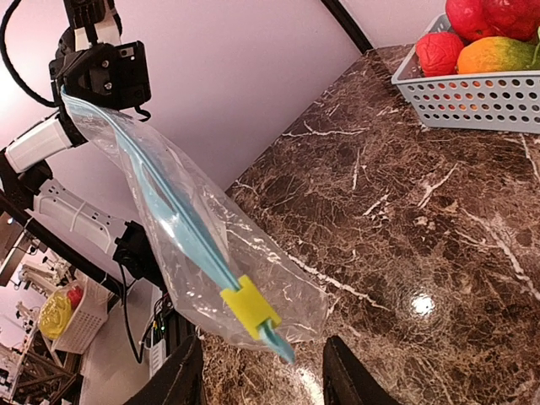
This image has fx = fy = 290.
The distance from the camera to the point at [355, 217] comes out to 0.343 metres.
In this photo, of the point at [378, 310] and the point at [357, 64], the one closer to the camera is the point at [378, 310].
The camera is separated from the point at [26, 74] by 0.503 metres.
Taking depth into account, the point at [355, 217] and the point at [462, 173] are 0.140 metres apart.
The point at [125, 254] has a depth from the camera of 0.485 metres.
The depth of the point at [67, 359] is 2.701 metres.
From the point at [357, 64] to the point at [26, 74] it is 0.849 metres.
